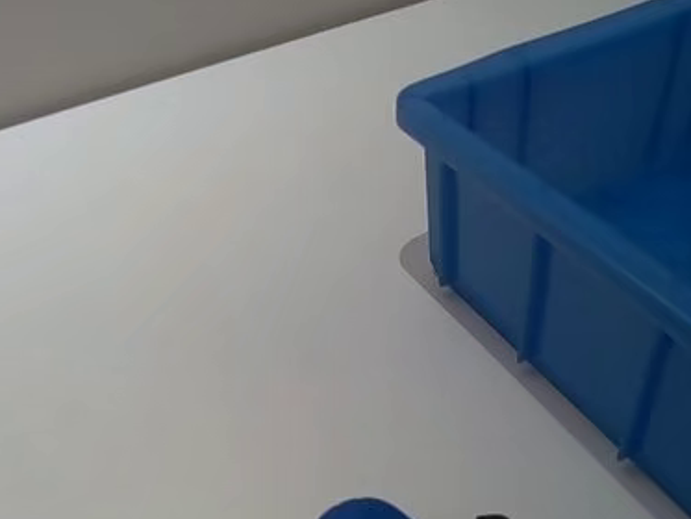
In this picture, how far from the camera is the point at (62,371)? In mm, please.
257 millimeters
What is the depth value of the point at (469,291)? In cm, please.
26.0 centimeters
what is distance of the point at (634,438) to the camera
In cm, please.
19.8 centimeters
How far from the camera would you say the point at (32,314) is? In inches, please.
11.1 inches
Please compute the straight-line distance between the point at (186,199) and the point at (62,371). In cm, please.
10.6 centimeters
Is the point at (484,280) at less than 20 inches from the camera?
yes
